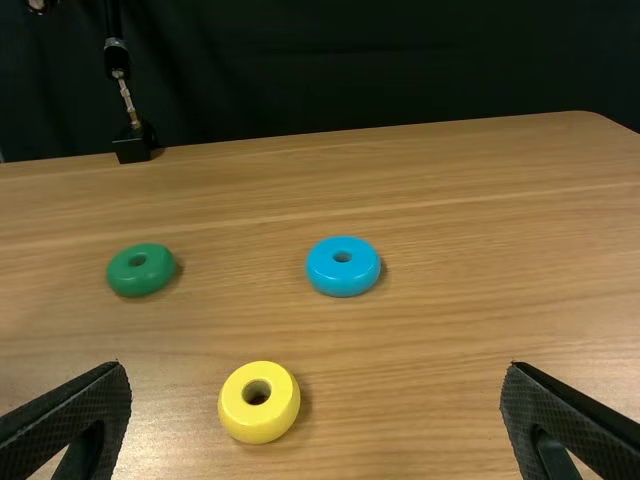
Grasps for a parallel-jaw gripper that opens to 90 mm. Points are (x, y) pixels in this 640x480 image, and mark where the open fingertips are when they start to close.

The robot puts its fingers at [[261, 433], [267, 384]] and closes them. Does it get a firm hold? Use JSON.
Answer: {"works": false, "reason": "too_narrow"}

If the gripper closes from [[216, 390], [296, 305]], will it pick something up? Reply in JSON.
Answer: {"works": false, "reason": "slips"}

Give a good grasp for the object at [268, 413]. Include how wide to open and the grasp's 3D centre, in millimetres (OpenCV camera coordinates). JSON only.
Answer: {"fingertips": [[204, 430], [315, 389]], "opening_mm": 71, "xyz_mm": [-32, 103, 237]}

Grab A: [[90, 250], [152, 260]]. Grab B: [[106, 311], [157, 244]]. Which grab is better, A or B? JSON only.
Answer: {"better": "B", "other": "finger_hits_object"}

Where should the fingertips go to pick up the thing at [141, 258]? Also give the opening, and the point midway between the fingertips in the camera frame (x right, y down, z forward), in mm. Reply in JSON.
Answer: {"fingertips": [[98, 293], [186, 257]], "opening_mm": 80, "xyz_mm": [-152, 30, 349]}

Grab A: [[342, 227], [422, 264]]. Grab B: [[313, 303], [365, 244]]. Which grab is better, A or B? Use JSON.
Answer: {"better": "B", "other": "misses"}

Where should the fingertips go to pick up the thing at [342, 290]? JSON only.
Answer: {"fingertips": [[295, 274], [392, 271]]}

